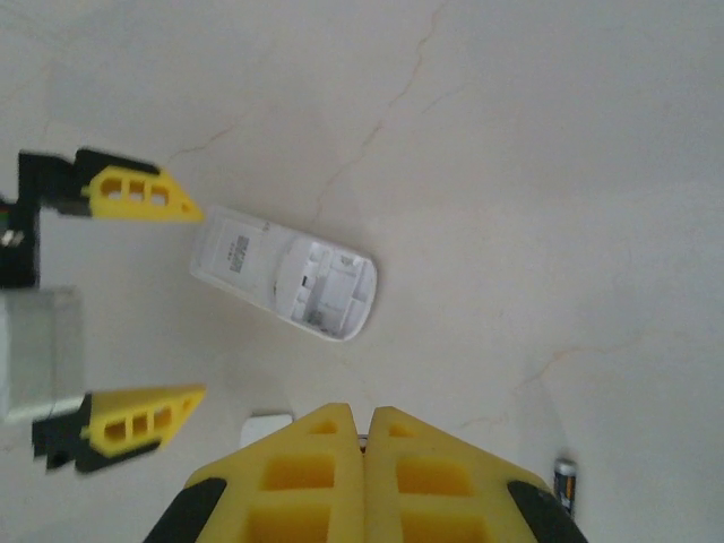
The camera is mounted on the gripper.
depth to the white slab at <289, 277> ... 27.3 centimetres.
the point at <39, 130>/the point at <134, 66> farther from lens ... The point at <39, 130>.
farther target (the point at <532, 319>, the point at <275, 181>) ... The point at <275, 181>.
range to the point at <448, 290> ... 24.4 centimetres.
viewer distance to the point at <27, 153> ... 18.8 centimetres.
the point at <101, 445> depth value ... 20.4 centimetres.
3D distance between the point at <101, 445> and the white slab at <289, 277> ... 12.8 centimetres.
